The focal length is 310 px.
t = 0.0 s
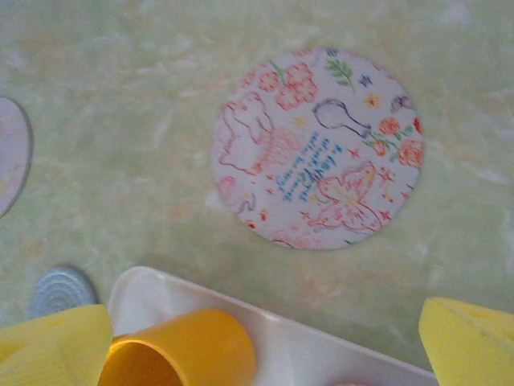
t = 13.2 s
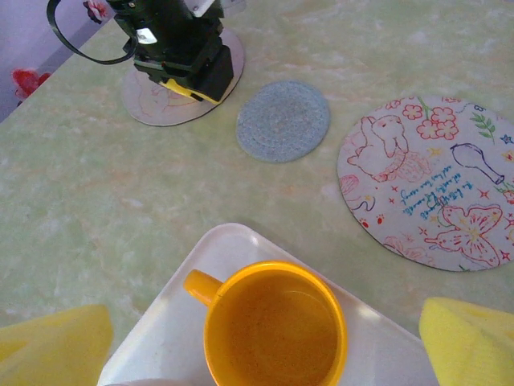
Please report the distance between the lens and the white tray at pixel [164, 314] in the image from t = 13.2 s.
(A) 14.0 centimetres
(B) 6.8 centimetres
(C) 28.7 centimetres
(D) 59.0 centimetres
C
